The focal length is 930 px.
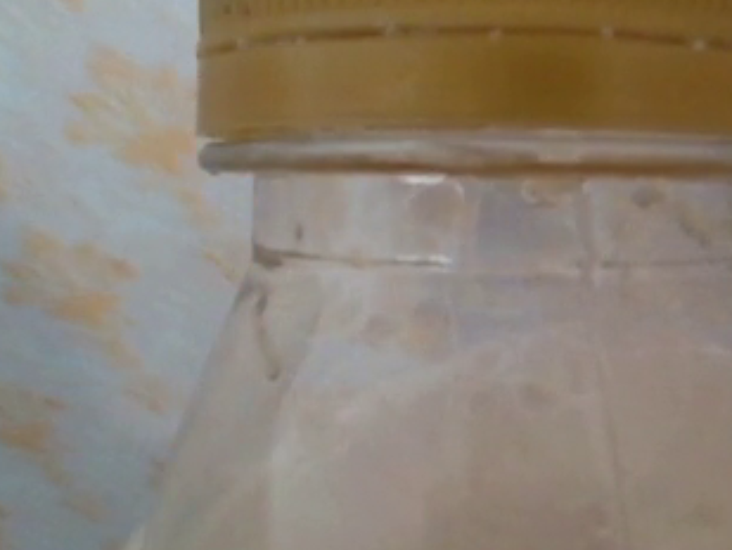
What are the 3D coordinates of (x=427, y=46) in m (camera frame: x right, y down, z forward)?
(0.004, -0.015, 0.062)

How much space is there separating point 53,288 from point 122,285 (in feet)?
0.097

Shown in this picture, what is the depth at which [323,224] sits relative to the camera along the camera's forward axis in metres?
0.071

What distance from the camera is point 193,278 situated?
1.298 feet

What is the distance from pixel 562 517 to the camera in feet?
0.202

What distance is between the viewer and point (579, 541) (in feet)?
0.200

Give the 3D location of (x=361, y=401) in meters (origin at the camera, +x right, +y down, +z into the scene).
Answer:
(0.000, 0.009, 0.067)

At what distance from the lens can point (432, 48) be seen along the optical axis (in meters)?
0.062

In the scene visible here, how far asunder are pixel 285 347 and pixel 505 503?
2.0 cm

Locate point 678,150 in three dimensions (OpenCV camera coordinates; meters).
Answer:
(0.023, -0.009, 0.065)

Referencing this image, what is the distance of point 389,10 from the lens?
6.3 centimetres

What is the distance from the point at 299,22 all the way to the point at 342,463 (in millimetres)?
31

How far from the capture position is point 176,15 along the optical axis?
324 mm

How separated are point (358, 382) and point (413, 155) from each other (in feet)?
0.055

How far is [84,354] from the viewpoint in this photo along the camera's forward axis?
1.416ft

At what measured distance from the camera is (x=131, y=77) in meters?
0.341
